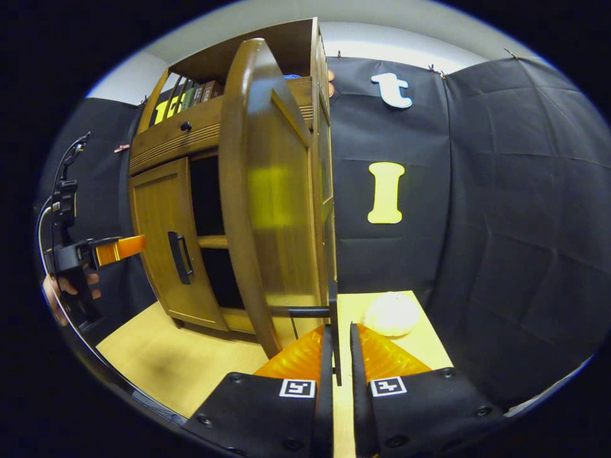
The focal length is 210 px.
What's the z-distance of the spot at pixel x=480, y=267 from the camera (millimetres)? Just the number. -> 635
How far does the camera sit from the spot at pixel x=449, y=251 (millimetres)? Just the number. -> 852
Estimate depth: the spot at pixel x=426, y=237. In millimetres, please. Just the number. -> 904
Distance, the spot at pixel x=384, y=177 to the spot at pixel x=212, y=106 (millimetres)? Just the number. -> 764
Where along the depth axis is the spot at pixel x=411, y=350, counting from the camera (millimetres)? Just the number. -> 441
Which is the closer of the two, the spot at pixel x=212, y=106 or the spot at pixel x=384, y=177? -> spot at pixel x=212, y=106
